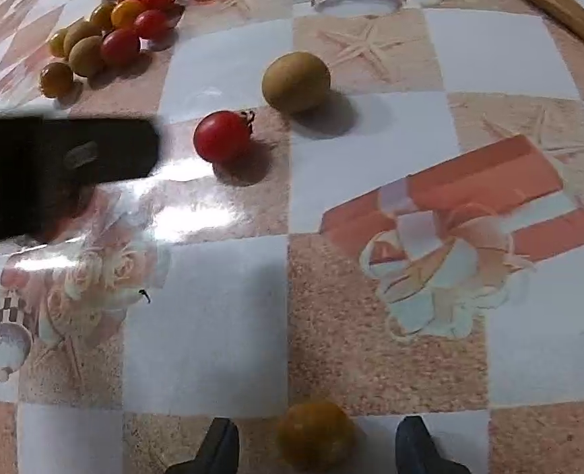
**The table at column 560, row 336 from the yellow fruit at column 316, row 435, distance?**
approx 0.088 m

**Can you tell how far the yellow fruit at column 316, row 435 is from the camera?**
About 0.104 m.

**closer to camera: the spot at column 537, row 9 or the table at column 560, row 336?**
The table at column 560, row 336 is the nearer one.

